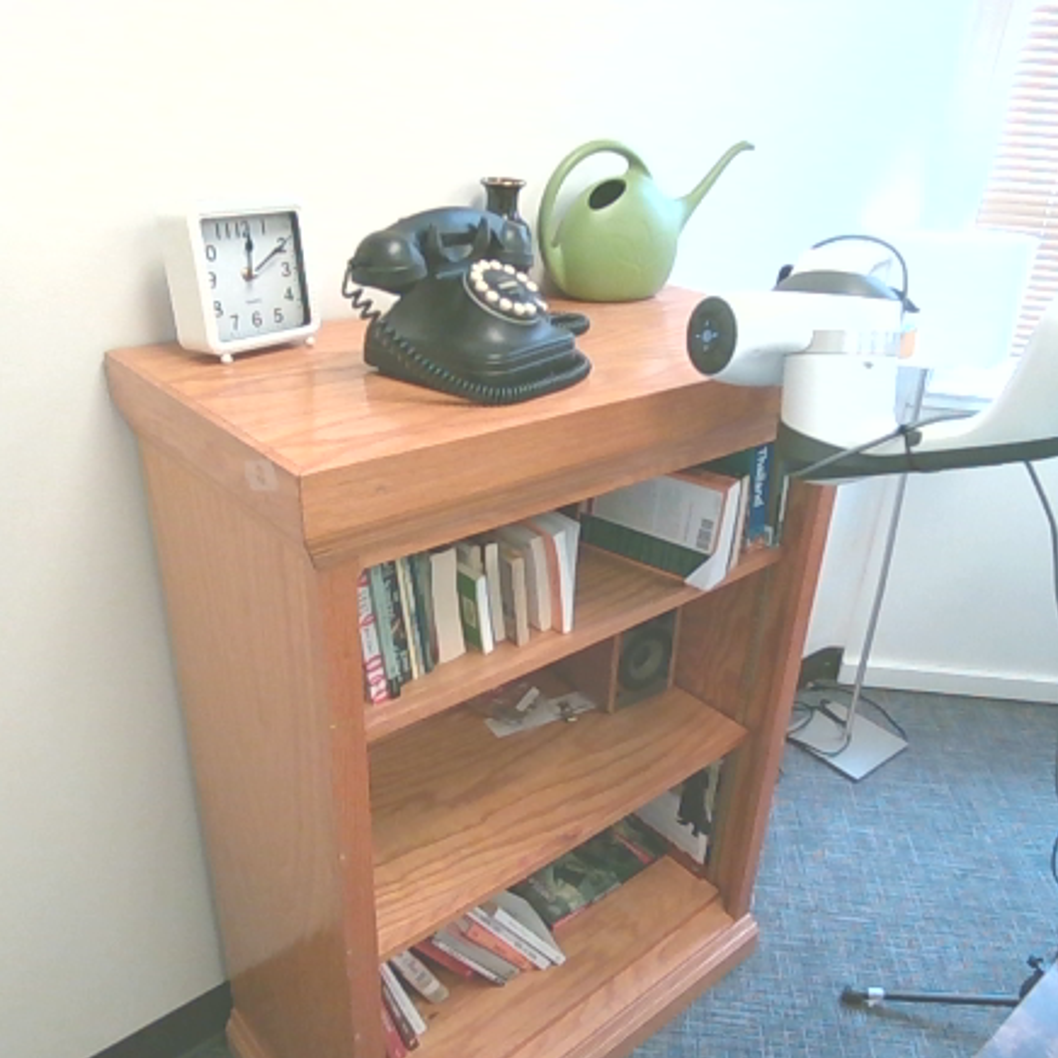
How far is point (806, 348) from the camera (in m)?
0.82
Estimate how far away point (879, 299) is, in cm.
80.0
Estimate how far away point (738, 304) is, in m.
0.84
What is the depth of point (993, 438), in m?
0.73
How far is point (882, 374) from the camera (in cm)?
81.7
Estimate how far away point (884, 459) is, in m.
0.80
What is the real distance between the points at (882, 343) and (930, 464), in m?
0.11
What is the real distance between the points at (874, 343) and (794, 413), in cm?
8.5
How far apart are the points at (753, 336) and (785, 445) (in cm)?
9.8
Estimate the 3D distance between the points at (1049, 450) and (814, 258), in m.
0.33
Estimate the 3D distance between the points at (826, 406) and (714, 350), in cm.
10.9
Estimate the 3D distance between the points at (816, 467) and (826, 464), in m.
0.01
